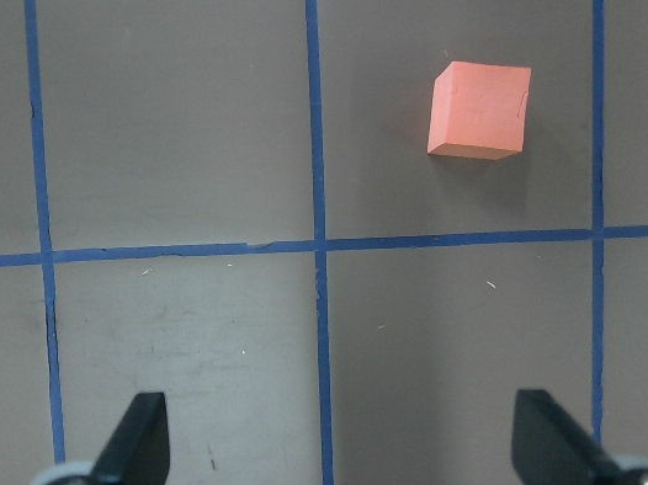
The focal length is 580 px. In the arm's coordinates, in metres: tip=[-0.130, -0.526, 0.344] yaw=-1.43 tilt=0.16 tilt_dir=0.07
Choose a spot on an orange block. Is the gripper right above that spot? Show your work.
Orange block: pixel (478, 112)
Where the gripper would land: (317, 289)
Gap right in the image ≈ 0.122 m
Gap up in the image ≈ 0.138 m
Image right, in the arm's axes = (cos(yaw), sin(yaw)) = (cos(-1.43), sin(-1.43)) = (0.140, -0.990)
Image up, in the arm's axes = (-sin(yaw), cos(yaw)) = (0.990, 0.140)
Move = gap right × image right + gap up × image up = 0.122 × (0.140, -0.990) + 0.138 × (0.990, 0.140) = (0.154, -0.101) m
Target = tip + move = (-0.130, -0.526) + (0.154, -0.101) = (0.024, -0.627) m
Distance to move = √(0.154² + (-0.101)²) = 0.184 m
Lined up (within 0.02 m)? 0.184 ≥ 0.02, so no
